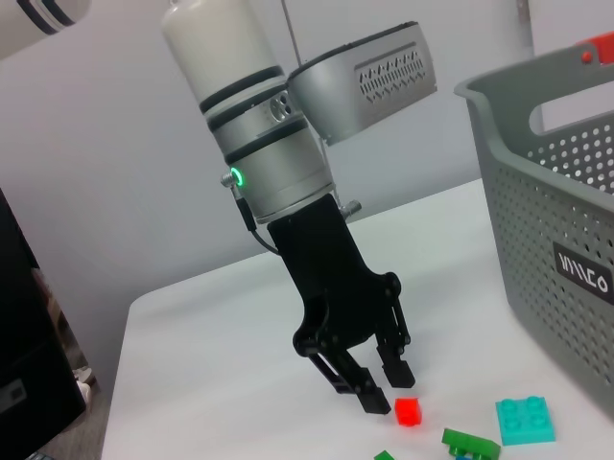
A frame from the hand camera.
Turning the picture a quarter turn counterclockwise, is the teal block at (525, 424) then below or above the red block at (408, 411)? above
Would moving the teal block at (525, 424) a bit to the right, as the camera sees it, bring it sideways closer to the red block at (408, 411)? no
